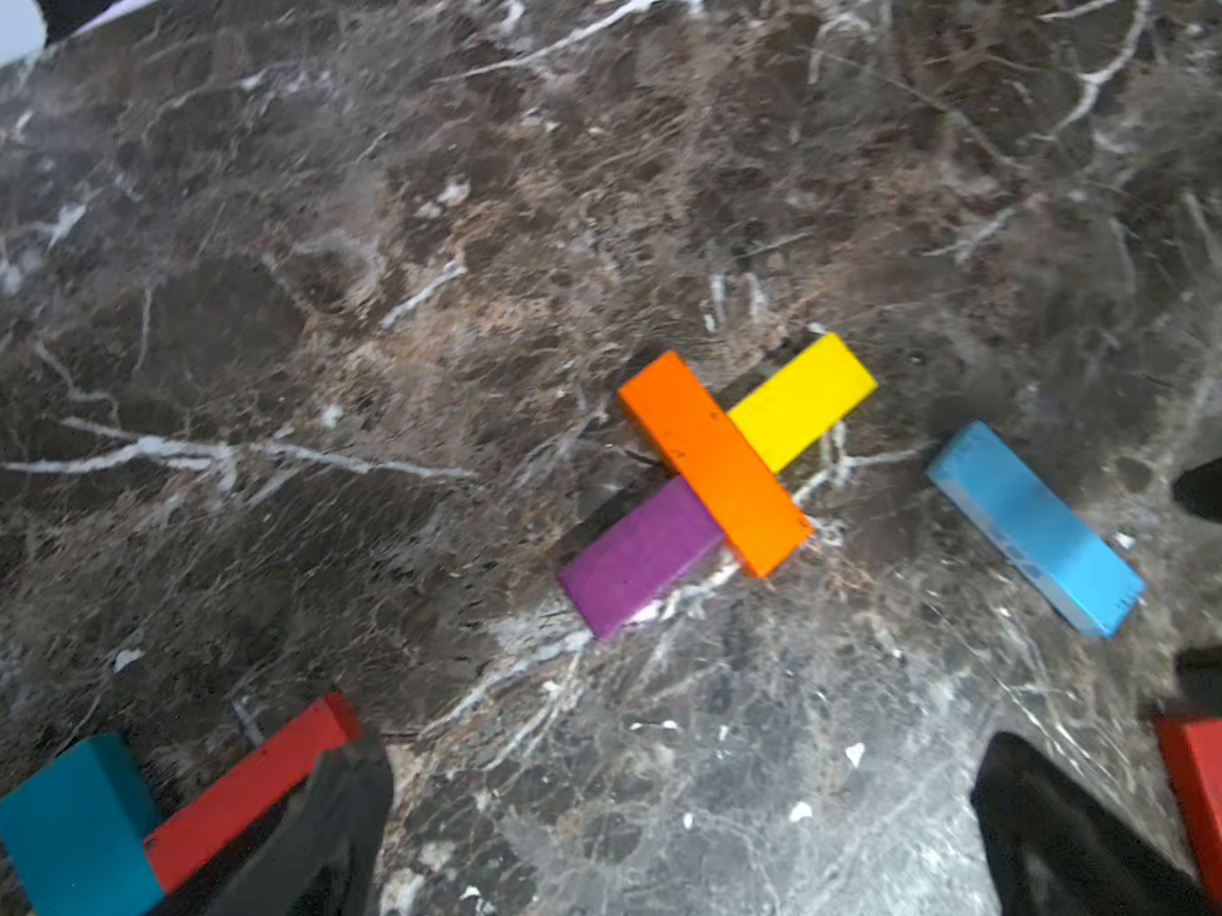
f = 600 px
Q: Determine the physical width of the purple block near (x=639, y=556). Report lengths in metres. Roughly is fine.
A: The purple block near (x=639, y=556): about 0.03 metres.
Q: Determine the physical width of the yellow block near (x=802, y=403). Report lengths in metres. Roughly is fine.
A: The yellow block near (x=802, y=403): about 0.03 metres.
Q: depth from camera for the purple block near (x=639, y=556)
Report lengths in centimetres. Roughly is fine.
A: Looks like 22 centimetres.
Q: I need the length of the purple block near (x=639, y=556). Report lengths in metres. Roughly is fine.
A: I'd guess 0.06 metres.
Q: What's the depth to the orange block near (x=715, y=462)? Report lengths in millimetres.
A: Looks like 236 millimetres.
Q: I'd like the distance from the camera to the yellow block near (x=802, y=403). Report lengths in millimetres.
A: Depth: 248 millimetres.
